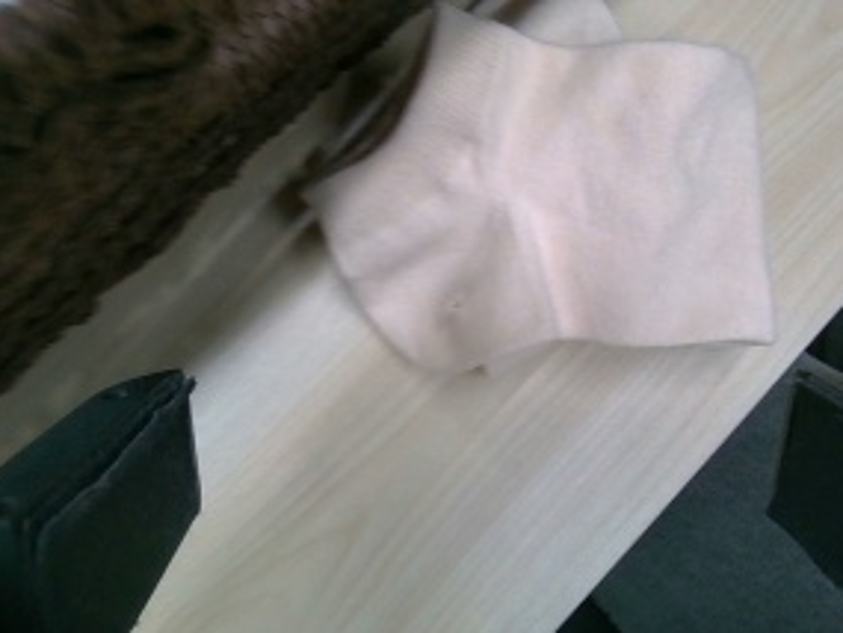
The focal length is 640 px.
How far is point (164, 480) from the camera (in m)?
0.083
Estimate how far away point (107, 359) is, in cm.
18.1
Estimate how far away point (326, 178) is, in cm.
17.4
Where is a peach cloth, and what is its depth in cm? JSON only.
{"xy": [542, 217], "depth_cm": 17.2}
